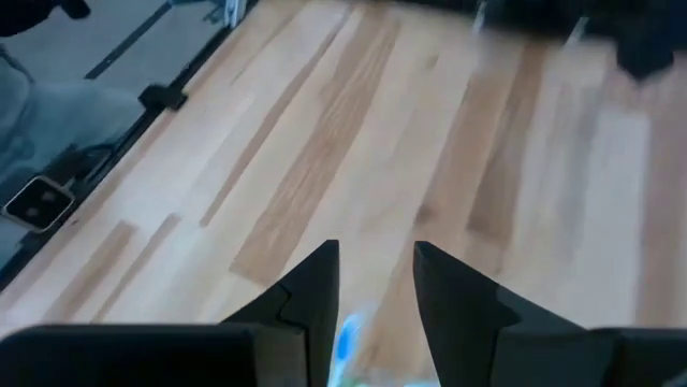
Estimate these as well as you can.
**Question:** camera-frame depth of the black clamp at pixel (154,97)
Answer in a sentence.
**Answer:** It's roughly 41.3 centimeters from the lens.

